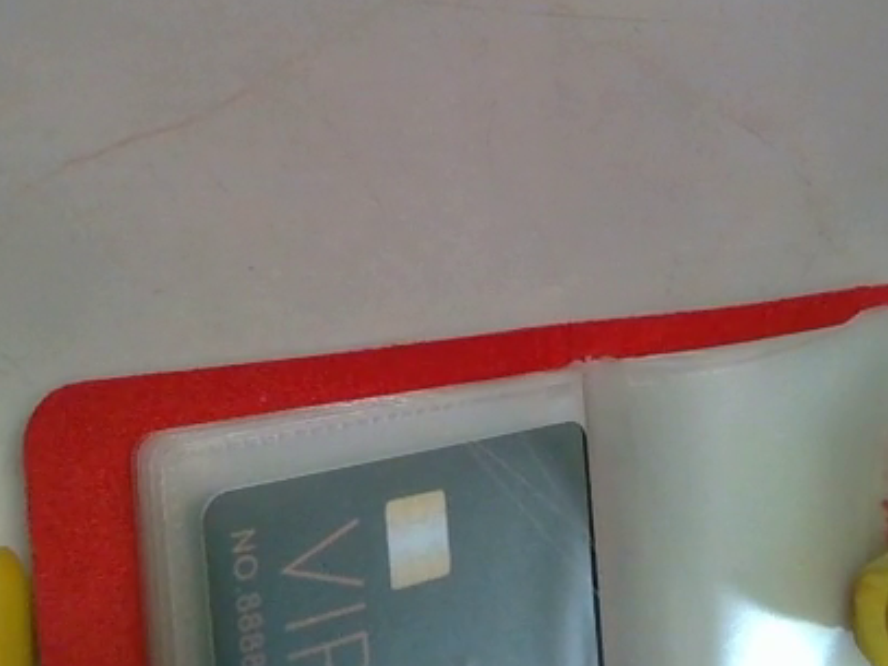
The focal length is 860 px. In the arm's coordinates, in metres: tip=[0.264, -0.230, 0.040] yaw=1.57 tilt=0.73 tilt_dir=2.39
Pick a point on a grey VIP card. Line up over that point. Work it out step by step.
Grey VIP card: pixel (400, 616)
Spot straight below the gripper: (387, 549)
Gap right in the image ≈ 0.002 m
Gap up in the image ≈ -0.009 m
Image right, in the arm's axes = (cos(yaw), sin(yaw)) = (cos(1.57), sin(1.57)) = (0.001, 1.000)
Image up, in the arm's axes = (-sin(yaw), cos(yaw)) = (-1.000, 0.001)
Move = gap right * image right + gap up * image up = 0.002 * (0.001, 1.000) + (-0.009) * (-1.000, 0.001) = (0.009, 0.002) m
Target = tip + move = (0.264, -0.230) + (0.009, 0.002) = (0.273, -0.228) m
Distance to move = sqrt(0.009^2 + 0.002^2) = 0.009 m
Lined up before moving (within 0.02 m)? 0.009 < 0.02, so yes
